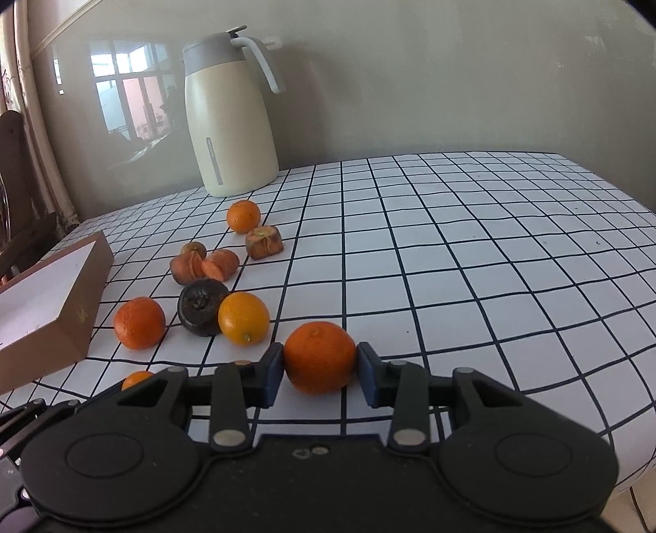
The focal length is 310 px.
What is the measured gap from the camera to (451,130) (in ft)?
1.631

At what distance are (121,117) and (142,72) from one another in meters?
0.113

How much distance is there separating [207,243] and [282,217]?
0.094 meters

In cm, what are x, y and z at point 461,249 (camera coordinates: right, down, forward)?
(12.1, -2.6, 24.6)

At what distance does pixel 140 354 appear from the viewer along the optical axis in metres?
0.202

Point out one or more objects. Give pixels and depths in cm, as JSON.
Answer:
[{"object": "deeper orange tangerine", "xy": [319, 356], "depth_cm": 12.3}]

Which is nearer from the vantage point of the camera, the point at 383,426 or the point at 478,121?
the point at 383,426

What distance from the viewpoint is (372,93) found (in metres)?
0.475

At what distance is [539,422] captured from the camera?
2.06 inches

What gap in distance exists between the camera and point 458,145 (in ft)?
1.680

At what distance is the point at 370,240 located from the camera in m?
0.282

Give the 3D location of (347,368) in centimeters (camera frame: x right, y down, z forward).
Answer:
(1.1, 3.8, 12.6)

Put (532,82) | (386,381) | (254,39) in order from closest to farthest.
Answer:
(386,381)
(254,39)
(532,82)

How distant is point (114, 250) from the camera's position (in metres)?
0.387

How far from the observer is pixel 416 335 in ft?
0.590

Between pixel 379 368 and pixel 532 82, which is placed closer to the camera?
pixel 379 368

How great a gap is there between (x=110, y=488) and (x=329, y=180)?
45.6cm

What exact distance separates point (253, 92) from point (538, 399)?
495mm
